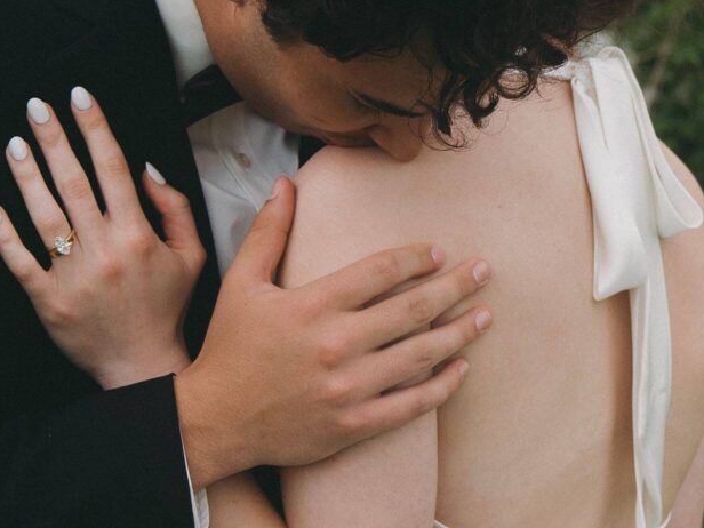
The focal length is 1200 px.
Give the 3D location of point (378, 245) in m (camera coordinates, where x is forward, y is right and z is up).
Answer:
(1.61, 0.04, 0.03)

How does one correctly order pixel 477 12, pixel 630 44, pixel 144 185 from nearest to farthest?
pixel 477 12 → pixel 144 185 → pixel 630 44

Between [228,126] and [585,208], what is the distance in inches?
23.0

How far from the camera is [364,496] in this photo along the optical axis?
1.63m

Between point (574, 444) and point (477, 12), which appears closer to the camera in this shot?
point (477, 12)

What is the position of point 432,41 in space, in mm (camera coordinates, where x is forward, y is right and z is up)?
(1521, 101, 280)

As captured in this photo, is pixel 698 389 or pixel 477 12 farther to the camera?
pixel 698 389

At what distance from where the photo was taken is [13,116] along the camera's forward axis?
1.66 meters

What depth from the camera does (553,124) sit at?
1.81m

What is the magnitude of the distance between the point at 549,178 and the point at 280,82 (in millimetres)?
413

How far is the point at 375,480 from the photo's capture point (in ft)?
5.34

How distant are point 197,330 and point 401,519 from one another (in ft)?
1.47

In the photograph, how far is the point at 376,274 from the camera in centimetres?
158

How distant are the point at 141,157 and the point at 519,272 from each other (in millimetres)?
574

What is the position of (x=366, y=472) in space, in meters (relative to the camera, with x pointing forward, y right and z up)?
(1.63, 0.02, -0.28)

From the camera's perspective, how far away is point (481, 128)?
1.72 m

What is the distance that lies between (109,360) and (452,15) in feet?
2.26

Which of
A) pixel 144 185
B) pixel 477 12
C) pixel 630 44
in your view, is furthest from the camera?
pixel 630 44

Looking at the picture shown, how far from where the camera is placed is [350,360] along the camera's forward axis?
160 centimetres

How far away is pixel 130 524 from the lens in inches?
65.2

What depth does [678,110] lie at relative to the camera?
18.5 ft

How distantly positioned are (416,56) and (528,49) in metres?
0.15
